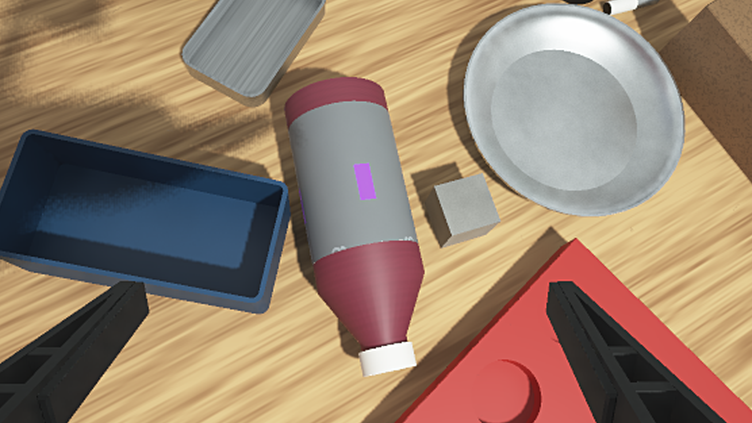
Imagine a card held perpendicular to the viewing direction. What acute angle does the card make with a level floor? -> 18°
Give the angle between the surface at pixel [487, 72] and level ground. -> 29°
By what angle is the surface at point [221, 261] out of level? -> 0°
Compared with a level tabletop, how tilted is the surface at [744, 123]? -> 90°
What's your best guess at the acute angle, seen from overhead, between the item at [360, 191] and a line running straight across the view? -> 78°
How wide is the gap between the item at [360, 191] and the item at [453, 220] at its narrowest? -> 2 centimetres
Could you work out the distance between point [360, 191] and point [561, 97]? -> 19 centimetres
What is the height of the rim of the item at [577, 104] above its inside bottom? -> 2 centimetres
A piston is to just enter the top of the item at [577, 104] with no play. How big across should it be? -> 15 centimetres
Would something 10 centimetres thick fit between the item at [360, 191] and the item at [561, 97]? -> no
